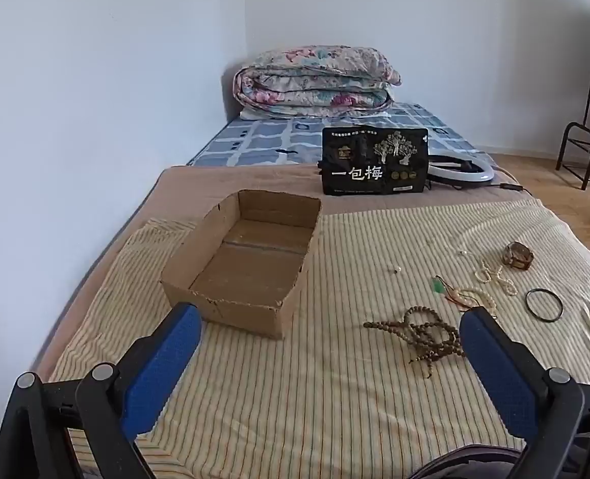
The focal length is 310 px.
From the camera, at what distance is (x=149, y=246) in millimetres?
532

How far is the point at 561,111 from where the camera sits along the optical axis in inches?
60.58

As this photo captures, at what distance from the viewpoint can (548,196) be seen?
4.248 ft

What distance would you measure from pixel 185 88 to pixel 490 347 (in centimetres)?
103.4

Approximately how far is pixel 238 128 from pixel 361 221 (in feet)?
2.865

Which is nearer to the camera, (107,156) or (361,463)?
(361,463)

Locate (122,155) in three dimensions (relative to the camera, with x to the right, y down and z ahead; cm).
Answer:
(-38.4, -17.5, 59.9)

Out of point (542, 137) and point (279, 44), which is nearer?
point (279, 44)

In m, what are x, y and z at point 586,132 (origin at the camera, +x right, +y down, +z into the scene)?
(2.036, -0.722, 1.399)

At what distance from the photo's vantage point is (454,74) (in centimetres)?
156.0

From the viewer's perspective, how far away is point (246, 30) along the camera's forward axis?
59.29 inches

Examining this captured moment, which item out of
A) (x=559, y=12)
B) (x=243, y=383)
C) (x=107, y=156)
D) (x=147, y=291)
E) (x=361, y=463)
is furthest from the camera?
(x=559, y=12)

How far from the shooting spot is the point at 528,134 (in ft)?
5.578

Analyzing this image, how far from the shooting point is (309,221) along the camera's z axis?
1.824ft

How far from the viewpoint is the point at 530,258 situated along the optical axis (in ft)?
1.395

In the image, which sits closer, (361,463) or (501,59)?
(361,463)

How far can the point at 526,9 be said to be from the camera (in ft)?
3.930

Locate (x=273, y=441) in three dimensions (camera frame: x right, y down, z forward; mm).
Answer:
(-27, 201, 266)

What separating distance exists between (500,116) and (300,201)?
1913 millimetres

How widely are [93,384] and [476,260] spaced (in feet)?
1.736

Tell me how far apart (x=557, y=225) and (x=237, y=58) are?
1.547 meters

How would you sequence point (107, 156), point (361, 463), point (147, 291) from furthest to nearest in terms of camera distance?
point (107, 156) > point (147, 291) > point (361, 463)

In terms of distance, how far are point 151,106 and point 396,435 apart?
32.63 inches
